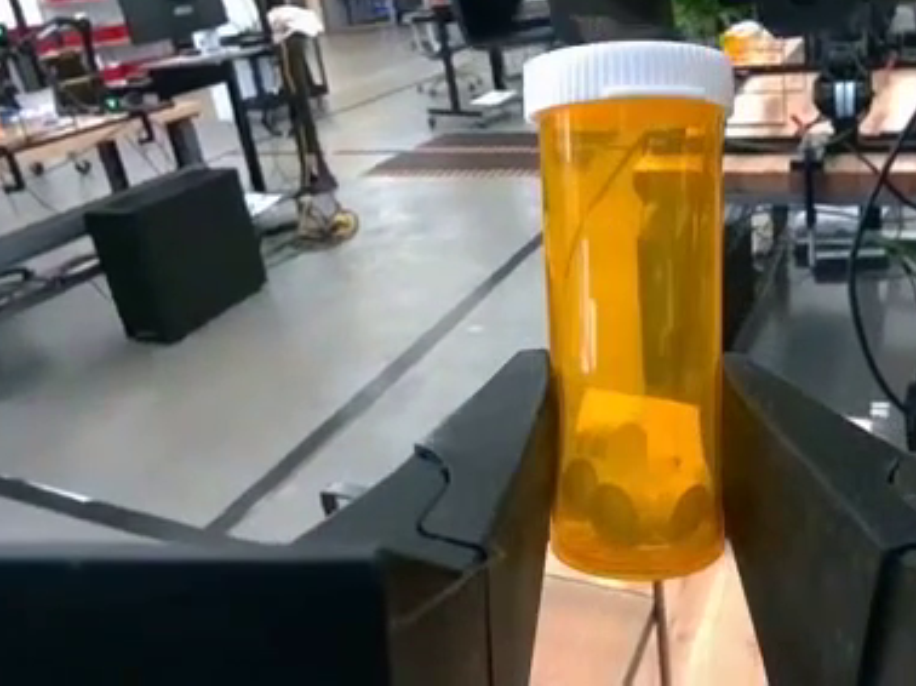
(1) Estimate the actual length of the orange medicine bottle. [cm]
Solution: about 6.3 cm
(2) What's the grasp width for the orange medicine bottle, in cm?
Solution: about 2.1 cm
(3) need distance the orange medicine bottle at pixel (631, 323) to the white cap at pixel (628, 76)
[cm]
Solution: about 2.9 cm
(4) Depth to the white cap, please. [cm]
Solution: about 9.2 cm
